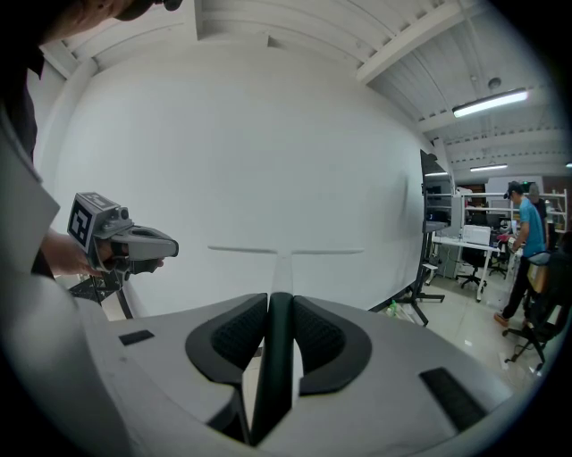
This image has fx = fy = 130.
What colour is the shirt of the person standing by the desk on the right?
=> Blue
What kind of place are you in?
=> You are in a bright indoor workspace or lab with desks, chairs and a glossy floor.
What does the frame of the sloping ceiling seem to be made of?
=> The ceiling frame seems to be made of painted metal beams.
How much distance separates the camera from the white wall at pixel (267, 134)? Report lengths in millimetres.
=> 737
